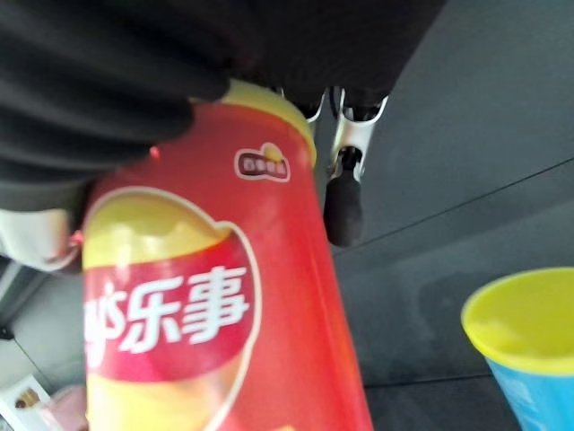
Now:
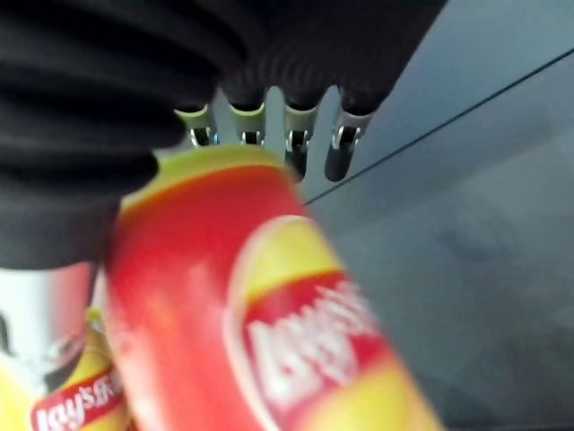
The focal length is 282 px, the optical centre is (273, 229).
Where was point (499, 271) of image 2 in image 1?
[435, 300]
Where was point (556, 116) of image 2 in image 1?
[465, 221]
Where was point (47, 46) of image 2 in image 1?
on the gripper
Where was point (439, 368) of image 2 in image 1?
[404, 349]
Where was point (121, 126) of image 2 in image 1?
on the gripper
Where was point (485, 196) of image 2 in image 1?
[426, 260]
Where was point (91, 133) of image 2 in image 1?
on the gripper
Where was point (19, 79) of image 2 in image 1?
on the gripper
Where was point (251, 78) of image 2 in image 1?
on the gripper
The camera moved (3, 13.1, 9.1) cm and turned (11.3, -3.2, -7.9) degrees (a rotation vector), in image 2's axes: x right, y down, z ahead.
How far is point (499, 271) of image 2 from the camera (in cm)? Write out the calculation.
In image 1: (435, 300)
Lens distortion: small
Without the rotation = (435, 300) rotated by (-11.3, 3.2, 7.9) degrees = (455, 393)
Shift in y = 393 - 271 = 122 px
Pixels from centre = 393 - 229 = 164 px
Depth = (focal length × move down - pixels from centre × move ahead) / shift = (282 × 13.1 - 164 × 9.1) / 122 = (3694.2 - 1492.4) / 122 = 2201.8 / 122 = 18.0 cm
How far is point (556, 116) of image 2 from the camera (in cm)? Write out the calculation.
In image 1: (465, 221)
Lens distortion: small
Without the rotation = (465, 221) rotated by (-11.3, 3.2, 7.9) degrees = (489, 307)
Shift in y = 307 - 116 = 191 px
Pixels from centre = 307 - 229 = 78 px
Depth = (focal length × move down - pixels from centre × move ahead) / shift = (282 × 13.1 - 78 × 9.1) / 191 = (3694.2 - 709.8) / 191 = 2984.4 / 191 = 15.6 cm
